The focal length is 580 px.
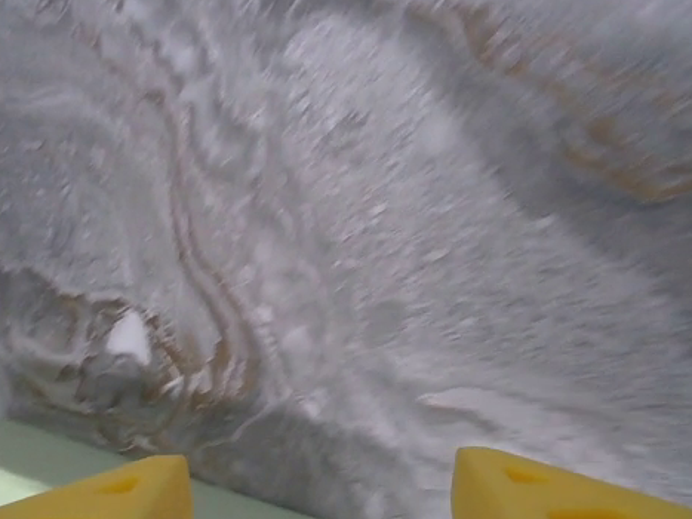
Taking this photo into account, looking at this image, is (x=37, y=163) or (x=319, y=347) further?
(x=37, y=163)

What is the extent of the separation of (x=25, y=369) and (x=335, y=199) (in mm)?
148

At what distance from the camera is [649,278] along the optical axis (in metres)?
0.142

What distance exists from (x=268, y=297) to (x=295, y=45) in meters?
0.086

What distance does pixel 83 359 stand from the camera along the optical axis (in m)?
0.213

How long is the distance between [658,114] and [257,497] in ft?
0.502

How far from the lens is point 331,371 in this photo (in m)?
0.171

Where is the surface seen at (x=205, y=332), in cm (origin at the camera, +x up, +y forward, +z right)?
(-2.5, 19.2, -4.7)

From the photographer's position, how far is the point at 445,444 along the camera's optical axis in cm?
15.5

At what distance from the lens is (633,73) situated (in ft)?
0.493

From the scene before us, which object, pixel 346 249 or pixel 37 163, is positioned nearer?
pixel 346 249

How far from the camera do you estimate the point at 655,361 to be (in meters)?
0.139

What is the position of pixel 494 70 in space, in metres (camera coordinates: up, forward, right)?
(0.053, 0.165, 0.042)

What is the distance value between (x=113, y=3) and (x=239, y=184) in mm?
110

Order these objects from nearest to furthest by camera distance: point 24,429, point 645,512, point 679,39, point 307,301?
point 645,512 < point 679,39 < point 307,301 < point 24,429

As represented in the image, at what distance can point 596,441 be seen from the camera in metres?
0.141

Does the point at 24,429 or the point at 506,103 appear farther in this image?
the point at 24,429

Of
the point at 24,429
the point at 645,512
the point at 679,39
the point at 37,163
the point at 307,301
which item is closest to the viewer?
the point at 645,512

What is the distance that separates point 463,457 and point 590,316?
72 millimetres

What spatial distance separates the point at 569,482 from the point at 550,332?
75mm

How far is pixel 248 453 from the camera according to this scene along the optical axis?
0.178 metres

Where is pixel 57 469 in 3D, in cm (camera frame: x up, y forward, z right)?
(-6.5, 17.4, -9.0)

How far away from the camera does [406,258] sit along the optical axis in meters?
0.167
